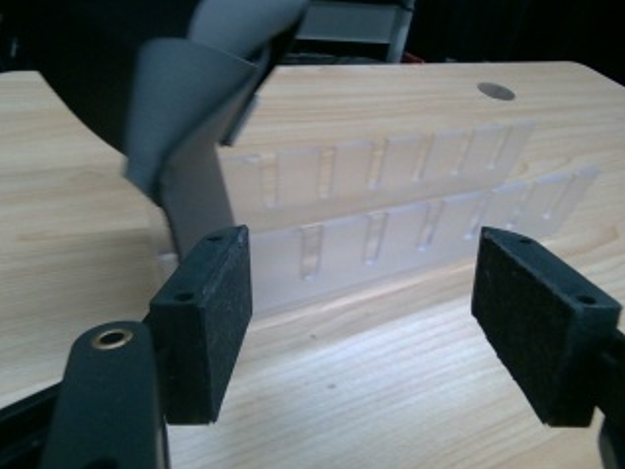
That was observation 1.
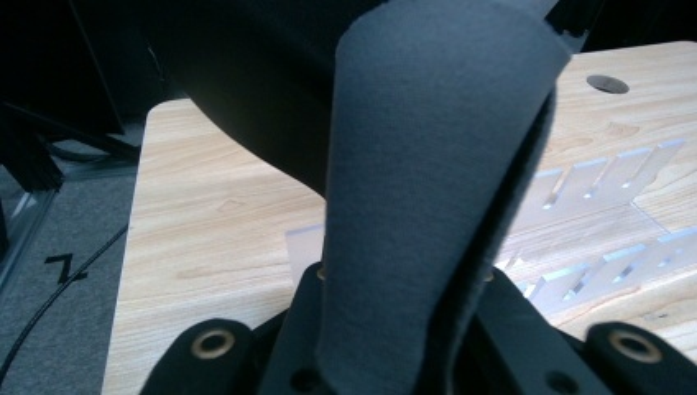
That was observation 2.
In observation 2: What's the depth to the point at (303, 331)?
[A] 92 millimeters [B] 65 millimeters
B
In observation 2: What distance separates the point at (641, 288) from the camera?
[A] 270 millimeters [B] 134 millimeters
A
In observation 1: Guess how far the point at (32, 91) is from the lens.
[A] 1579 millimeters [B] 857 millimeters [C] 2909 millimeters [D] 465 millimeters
D
